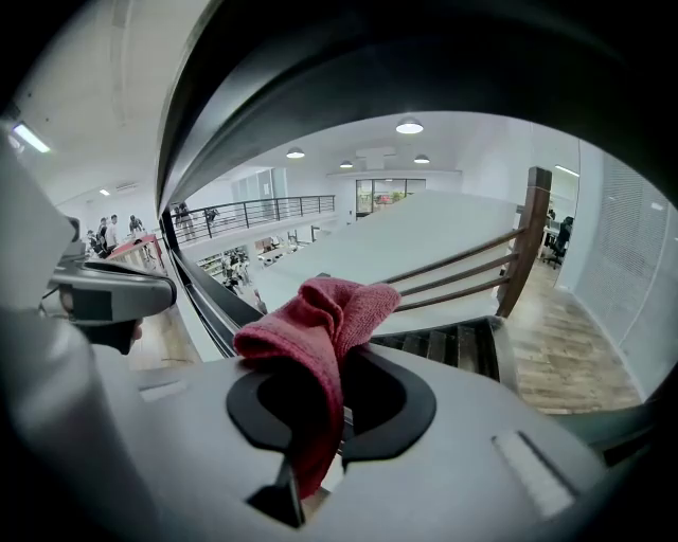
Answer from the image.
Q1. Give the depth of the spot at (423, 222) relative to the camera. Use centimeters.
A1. about 120.9 centimeters

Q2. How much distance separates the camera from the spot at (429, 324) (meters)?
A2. about 1.405 meters

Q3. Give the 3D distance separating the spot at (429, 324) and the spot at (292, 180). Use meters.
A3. about 6.200 meters

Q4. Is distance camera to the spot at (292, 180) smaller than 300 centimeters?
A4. nope

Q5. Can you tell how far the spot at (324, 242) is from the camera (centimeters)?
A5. about 187.9 centimeters

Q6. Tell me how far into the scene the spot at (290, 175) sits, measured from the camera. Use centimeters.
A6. about 541.0 centimeters

